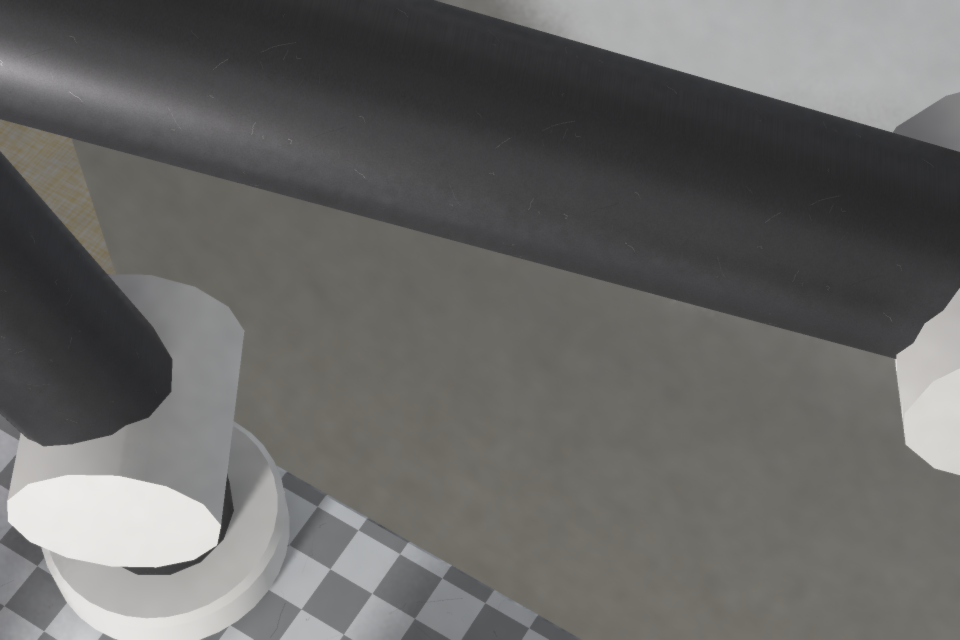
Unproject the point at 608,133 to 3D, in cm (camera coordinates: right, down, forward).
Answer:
(4.4, -6.4, 57.0)

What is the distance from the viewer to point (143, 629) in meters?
0.918

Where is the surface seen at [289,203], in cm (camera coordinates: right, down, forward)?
(-16.8, -10.3, 146.5)

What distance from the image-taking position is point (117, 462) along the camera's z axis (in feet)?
2.600

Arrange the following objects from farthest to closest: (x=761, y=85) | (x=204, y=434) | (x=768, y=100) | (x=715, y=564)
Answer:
(x=715, y=564) > (x=761, y=85) > (x=204, y=434) > (x=768, y=100)

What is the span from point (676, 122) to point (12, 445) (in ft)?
1.901

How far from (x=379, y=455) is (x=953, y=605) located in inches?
25.94

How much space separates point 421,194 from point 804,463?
31.85 inches

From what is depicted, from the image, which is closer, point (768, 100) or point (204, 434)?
point (768, 100)

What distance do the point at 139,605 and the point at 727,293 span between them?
1.499 feet

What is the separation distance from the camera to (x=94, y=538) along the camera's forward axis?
0.848 m

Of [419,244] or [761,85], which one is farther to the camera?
[419,244]

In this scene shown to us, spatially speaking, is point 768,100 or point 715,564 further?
point 715,564

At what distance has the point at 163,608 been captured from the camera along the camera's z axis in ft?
3.009

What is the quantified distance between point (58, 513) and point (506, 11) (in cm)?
46.4

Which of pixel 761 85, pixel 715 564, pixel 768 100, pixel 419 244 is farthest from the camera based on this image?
pixel 715 564

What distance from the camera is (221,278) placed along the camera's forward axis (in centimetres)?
166.3

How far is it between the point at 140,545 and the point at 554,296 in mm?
552

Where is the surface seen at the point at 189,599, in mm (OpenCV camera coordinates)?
(-161, 155, 920)

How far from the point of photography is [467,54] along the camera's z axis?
568 mm

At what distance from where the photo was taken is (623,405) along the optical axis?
55.42 inches

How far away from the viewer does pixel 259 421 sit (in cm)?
190.2

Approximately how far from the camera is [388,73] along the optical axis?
1.834 feet
